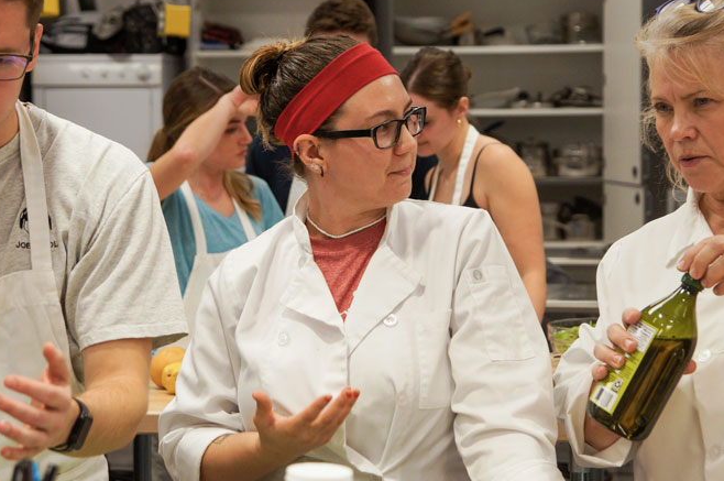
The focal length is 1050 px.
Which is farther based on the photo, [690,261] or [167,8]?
[167,8]

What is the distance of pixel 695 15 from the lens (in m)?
1.80

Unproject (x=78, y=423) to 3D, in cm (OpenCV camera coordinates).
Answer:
(-39, 25, 144)

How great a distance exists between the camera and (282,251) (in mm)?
1931

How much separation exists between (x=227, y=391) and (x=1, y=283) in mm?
427

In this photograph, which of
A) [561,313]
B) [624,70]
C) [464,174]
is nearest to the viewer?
[464,174]

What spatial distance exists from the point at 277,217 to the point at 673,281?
2.03 m

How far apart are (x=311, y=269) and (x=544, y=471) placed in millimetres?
545

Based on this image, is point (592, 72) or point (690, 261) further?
point (592, 72)

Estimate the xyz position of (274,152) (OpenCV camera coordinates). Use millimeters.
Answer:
(-326, -328, 3895)

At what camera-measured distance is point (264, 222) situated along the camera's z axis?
3.61m

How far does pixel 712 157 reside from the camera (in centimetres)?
178

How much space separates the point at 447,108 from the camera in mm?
3425

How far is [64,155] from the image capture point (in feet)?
5.89

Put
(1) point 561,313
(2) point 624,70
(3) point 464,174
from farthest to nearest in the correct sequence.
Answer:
1. (2) point 624,70
2. (1) point 561,313
3. (3) point 464,174

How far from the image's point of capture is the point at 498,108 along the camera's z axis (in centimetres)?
713

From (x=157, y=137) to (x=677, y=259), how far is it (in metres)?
2.26

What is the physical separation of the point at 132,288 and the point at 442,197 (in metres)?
1.83

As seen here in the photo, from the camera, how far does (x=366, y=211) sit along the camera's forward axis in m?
1.95

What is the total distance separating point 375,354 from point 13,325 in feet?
1.98

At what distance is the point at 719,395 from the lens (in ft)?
5.74

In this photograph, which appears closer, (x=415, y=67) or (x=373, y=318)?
(x=373, y=318)

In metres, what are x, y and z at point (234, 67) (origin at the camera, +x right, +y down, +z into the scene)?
(-0.89, -1.21, 7.33)
